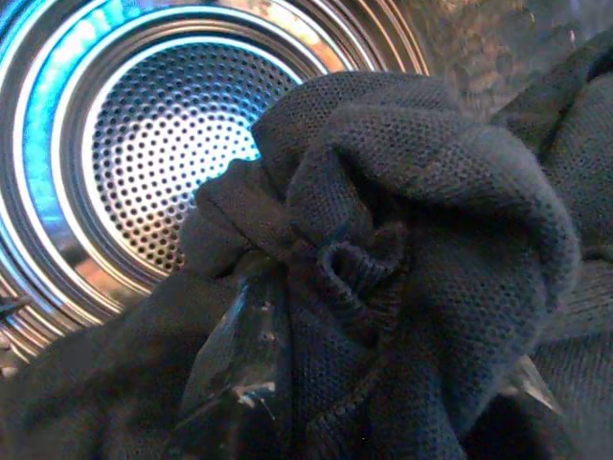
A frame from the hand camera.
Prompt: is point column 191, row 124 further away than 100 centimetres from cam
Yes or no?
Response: No

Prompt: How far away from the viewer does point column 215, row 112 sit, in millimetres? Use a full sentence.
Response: From where the picture was taken, point column 215, row 112 is about 496 millimetres away.

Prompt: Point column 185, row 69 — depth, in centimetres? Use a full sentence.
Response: From where the picture was taken, point column 185, row 69 is about 47.9 centimetres away.

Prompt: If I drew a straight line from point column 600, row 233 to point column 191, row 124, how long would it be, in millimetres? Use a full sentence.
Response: A straight line from point column 600, row 233 to point column 191, row 124 would be 478 millimetres long.

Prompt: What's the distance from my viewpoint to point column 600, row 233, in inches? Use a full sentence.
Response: The camera is separated from point column 600, row 233 by 3.2 inches.

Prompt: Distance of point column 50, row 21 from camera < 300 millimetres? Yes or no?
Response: No

